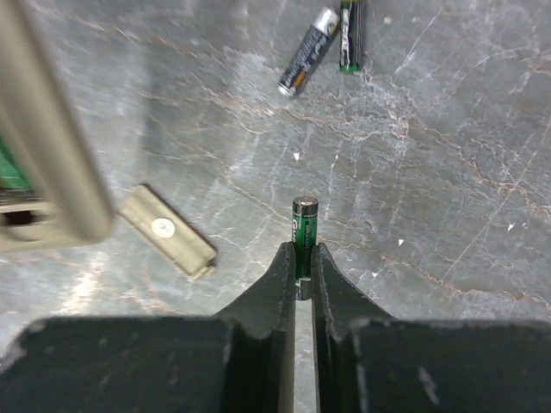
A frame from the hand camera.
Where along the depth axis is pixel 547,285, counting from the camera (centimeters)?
19.1 cm
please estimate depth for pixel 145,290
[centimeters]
22.8 cm
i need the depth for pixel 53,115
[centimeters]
11.3 cm
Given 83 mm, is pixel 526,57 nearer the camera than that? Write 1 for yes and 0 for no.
0
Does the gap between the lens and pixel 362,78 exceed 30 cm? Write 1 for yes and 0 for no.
0
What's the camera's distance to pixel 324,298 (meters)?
0.089 m
